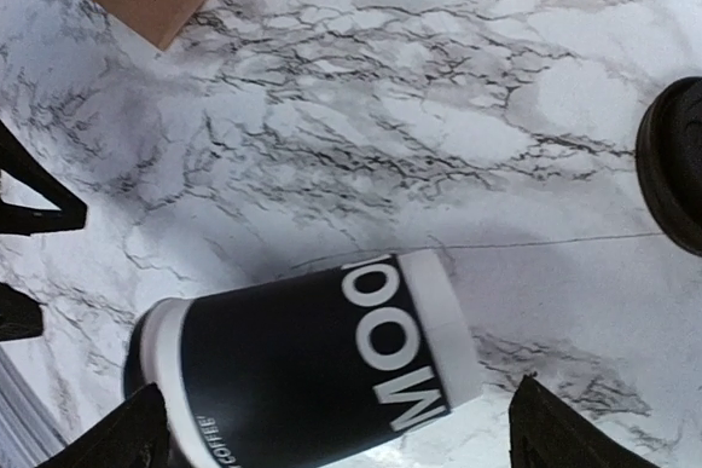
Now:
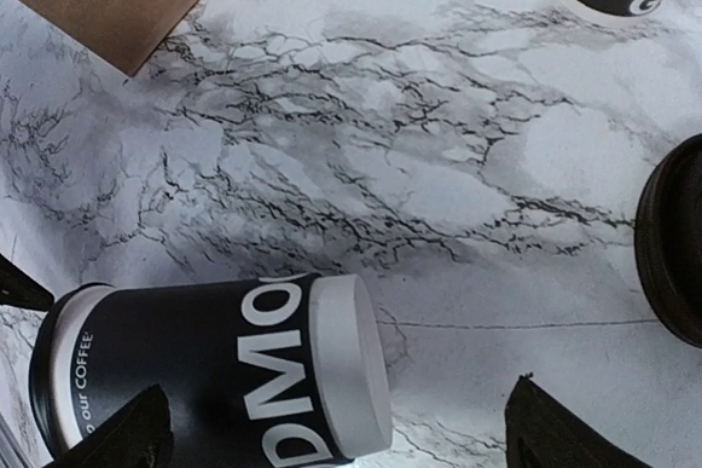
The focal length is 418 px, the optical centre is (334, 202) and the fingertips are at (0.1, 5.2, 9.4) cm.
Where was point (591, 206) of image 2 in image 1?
[598, 139]
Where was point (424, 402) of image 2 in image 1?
[474, 316]
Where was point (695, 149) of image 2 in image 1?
[679, 90]
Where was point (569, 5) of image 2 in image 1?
out of view
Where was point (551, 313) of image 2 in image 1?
[574, 230]
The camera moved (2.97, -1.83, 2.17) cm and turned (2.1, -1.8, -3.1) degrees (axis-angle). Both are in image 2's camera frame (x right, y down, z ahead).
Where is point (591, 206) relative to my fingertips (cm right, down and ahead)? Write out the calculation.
In image 1: (598, 139)
Lens distortion: too large to triangulate
Depth by eye ≈ 14.7 cm
Right of the camera ≈ 10.4 cm
Down from the camera ≈ 0.2 cm
From the fingertips = (right, down, depth) - fingertips = (10.4, 0.2, 14.7) - (0.1, 5.2, 9.4) = (10.3, -5.0, 5.3) cm
Between the fingers? no
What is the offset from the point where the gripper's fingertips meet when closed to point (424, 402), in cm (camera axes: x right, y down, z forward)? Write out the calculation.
In image 1: (474, 316)
Lens distortion: too large to triangulate
Depth by eye ≈ 15.0 cm
Right of the camera ≈ 3.6 cm
Down from the camera ≈ 7.9 cm
From the fingertips = (right, down, depth) - fingertips = (3.6, 7.9, 15.0) - (0.1, 5.2, 9.4) = (3.5, 2.7, 5.6) cm
Between the fingers? no
